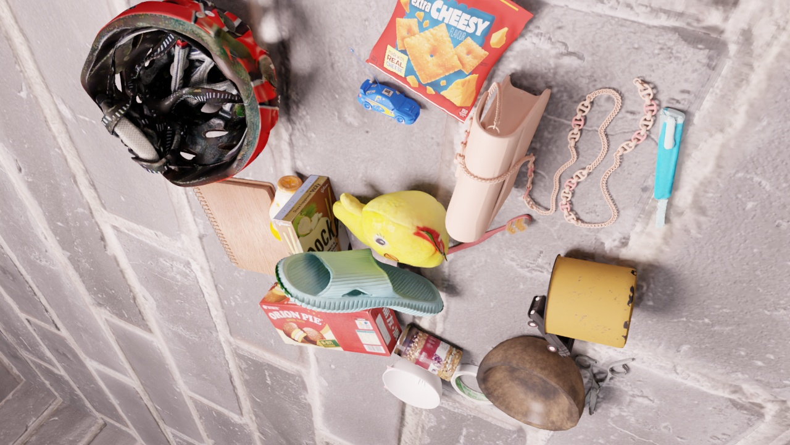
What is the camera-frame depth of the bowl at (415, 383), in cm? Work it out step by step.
Opposite edges: (383, 372), (440, 403)
Real size parallel to the image plane ≈ 11.9 cm
Size in pixels = √((440 − 383)² + (403 − 372)²) = 65 px
Focal length ≈ 570 px
Depth = focal length × real size / size in pixels = 570 × 11.9 / 65 = 104.4 cm
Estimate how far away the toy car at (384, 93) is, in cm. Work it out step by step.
Opposite edges: (349, 49), (420, 108)
Real size parallel to the image plane ≈ 10.3 cm
Size in pixels = √((420 − 349)² + (108 − 49)²) = 92 px
Depth = focal length × real size / size in pixels = 570 × 10.3 / 92 = 63.8 cm
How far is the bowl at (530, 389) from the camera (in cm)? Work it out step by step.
Opposite edges: (477, 382), (583, 382)
Real size parallel to the image plane ≈ 16.1 cm
Size in pixels = 583 − 477 = 106 px
Depth = focal length × real size / size in pixels = 570 × 16.1 / 106 = 86.6 cm
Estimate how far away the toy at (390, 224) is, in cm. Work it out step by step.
Opposite edges: (333, 214), (446, 214)
Real size parallel to the image plane ≈ 15.1 cm
Size in pixels = 446 − 333 = 113 px
Depth = focal length × real size / size in pixels = 570 × 15.1 / 113 = 76.2 cm
